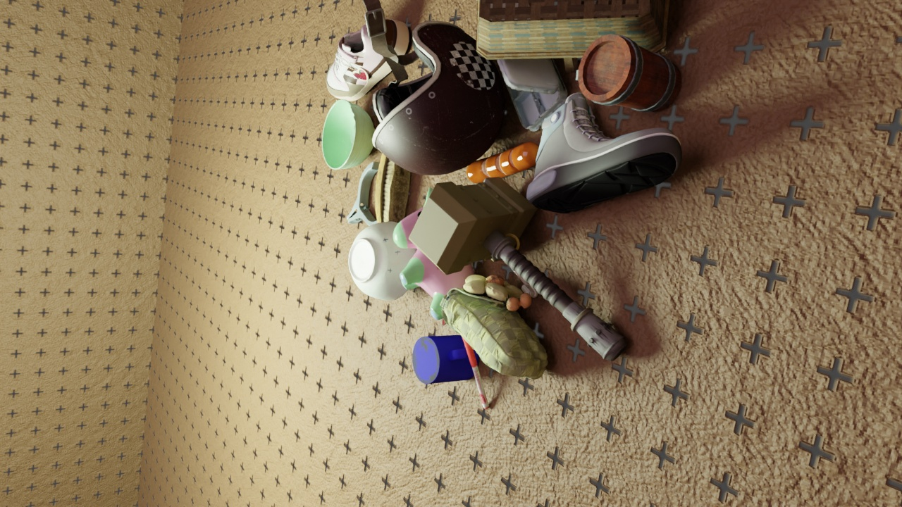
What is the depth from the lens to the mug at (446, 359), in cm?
109.1
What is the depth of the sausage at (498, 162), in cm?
103.1
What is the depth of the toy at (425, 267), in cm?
109.4
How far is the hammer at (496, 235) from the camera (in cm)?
91.5
